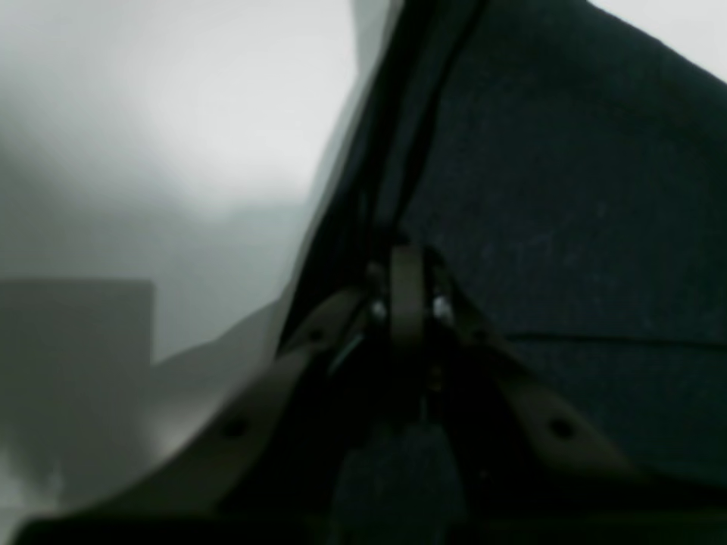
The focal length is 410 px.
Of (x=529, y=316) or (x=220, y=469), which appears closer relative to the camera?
(x=220, y=469)

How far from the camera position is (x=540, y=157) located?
0.417 ft

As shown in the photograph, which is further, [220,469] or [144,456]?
[144,456]

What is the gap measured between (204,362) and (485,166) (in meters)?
0.10

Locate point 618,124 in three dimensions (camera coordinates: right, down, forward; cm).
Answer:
(8.4, -4.9, 12.8)

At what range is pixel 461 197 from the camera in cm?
12.5

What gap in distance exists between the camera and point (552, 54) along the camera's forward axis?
0.12 m

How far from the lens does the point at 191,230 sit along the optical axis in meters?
0.12

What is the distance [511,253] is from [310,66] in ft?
0.27

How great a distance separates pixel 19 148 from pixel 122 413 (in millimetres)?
77

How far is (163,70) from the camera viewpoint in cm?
12.0

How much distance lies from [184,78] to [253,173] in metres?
0.03

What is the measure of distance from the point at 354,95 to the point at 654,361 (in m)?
0.14

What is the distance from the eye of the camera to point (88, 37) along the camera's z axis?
0.12 meters

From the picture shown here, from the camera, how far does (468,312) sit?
91mm

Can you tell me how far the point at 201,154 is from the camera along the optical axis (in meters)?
0.12

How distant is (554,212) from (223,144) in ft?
0.34

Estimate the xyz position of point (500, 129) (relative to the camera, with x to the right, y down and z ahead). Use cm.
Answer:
(4.3, -4.4, 12.5)

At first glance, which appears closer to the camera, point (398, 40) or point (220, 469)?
point (220, 469)

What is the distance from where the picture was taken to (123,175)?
0.393ft

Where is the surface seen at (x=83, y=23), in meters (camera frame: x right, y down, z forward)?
(-0.073, -0.066, 0.115)
